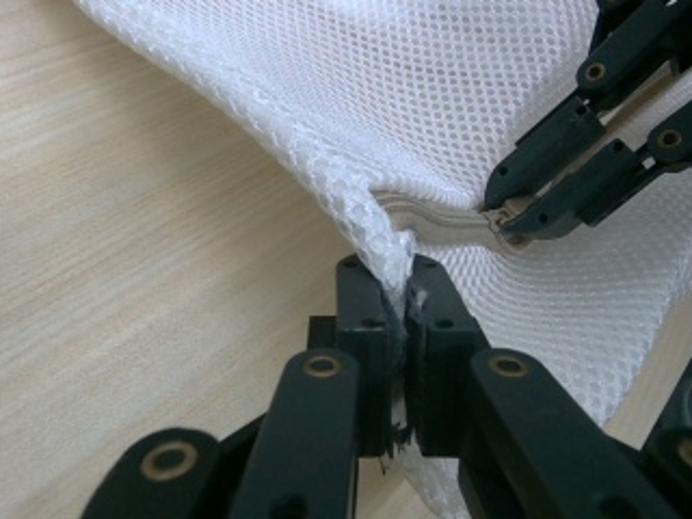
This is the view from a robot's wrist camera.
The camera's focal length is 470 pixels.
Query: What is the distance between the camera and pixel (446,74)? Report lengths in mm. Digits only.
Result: 186
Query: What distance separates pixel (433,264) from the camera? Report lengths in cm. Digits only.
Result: 9.9
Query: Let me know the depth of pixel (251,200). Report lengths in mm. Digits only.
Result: 151
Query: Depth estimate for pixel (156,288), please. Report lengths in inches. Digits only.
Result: 5.1
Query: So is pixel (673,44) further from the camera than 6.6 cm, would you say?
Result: Yes
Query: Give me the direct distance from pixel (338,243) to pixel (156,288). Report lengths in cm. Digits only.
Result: 5.7
